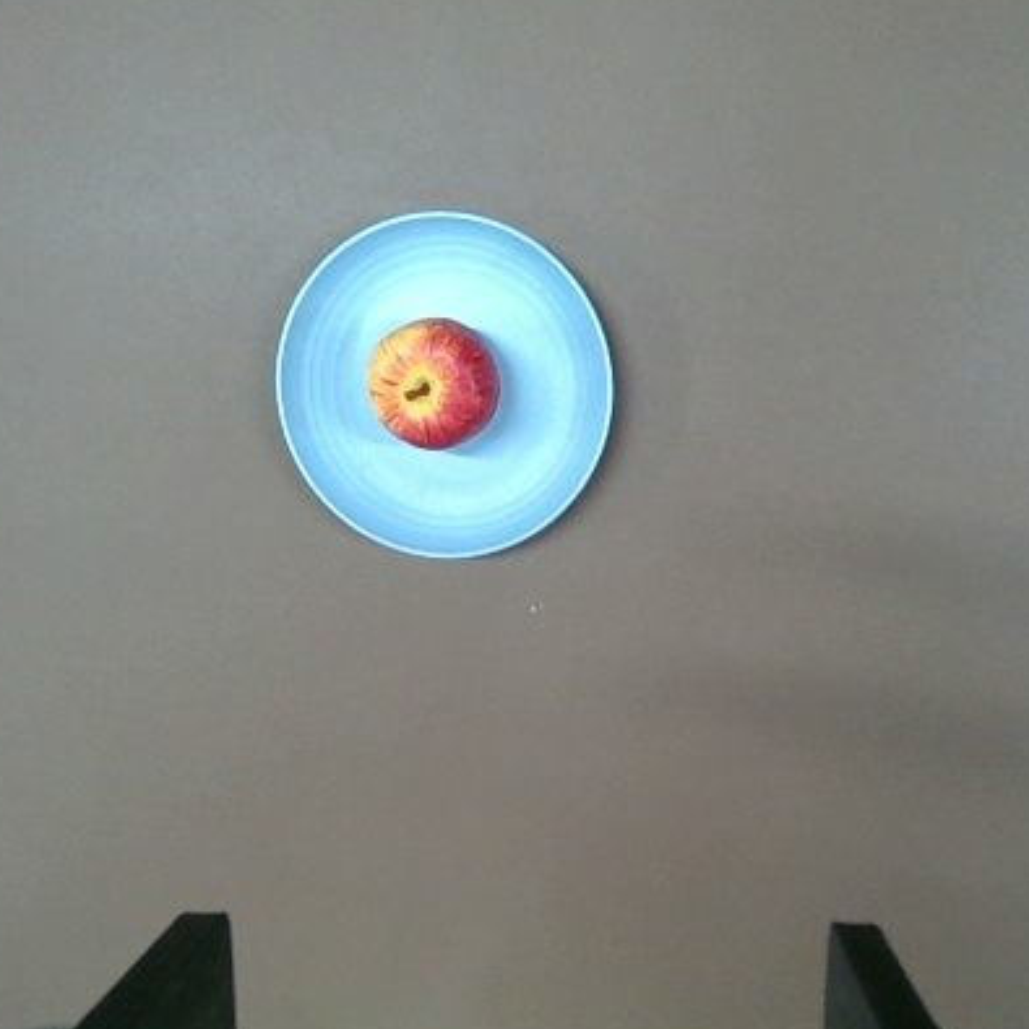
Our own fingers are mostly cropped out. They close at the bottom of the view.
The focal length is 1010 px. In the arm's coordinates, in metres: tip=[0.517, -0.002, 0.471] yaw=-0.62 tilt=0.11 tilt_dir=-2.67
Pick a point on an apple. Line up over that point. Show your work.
Apple: pixel (433, 384)
Going straight down, the gripper lands at: (615, 558)
Gap right in the image ≈ -0.096 m
Gap up in the image ≈ 0.107 m
Image right, in the arm's axes = (cos(yaw), sin(yaw)) = (cos(-0.62), sin(-0.62)) = (0.814, -0.581)
Image up, in the arm's axes = (-sin(yaw), cos(yaw)) = (0.581, 0.814)
Move = gap right × image right + gap up × image up = -0.096 × (0.814, -0.581) + 0.107 × (0.581, 0.814) = (-0.016, 0.143) m
Target = tip + move = (0.517, -0.002) + (-0.016, 0.143) = (0.501, 0.141) m
Length of the move = √((-0.016)² + 0.143²) = 0.144 m
Already lined up (within 0.02 m)? 0.144 ≥ 0.02, so no
